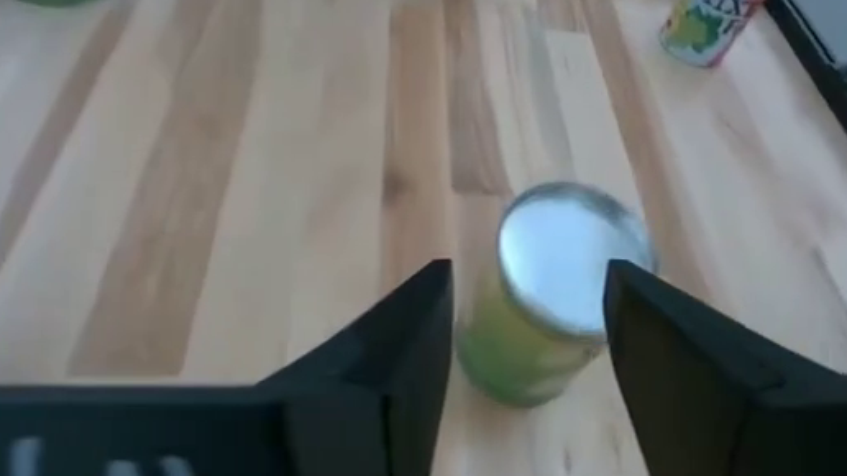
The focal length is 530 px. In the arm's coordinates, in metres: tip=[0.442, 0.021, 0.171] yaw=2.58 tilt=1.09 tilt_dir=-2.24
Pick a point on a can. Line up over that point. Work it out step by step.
Can: at (555, 297)
Where the gripper would land: below the image
Gap right in the image: about 0.033 m
Gap up in the image: about 0.047 m
Image right, in the arm's axes = (cos(yaw), sin(yaw)) = (cos(2.58), sin(2.58)) = (-0.846, 0.533)
Image up, in the arm's axes = (-sin(yaw), cos(yaw)) = (-0.533, -0.846)
Move = gap right * image right + gap up * image up = 0.033 * (-0.846, 0.533) + 0.047 * (-0.533, -0.846) = (-0.053, -0.022) m
Target = tip + move = (0.442, 0.021) + (-0.053, -0.022) = (0.389, -0.001) m
Distance to move = sqrt((-0.053)^2 + (-0.022)^2) = 0.057 m
Lined up before moving (within 0.02 m)? 0.057 >= 0.02, so no
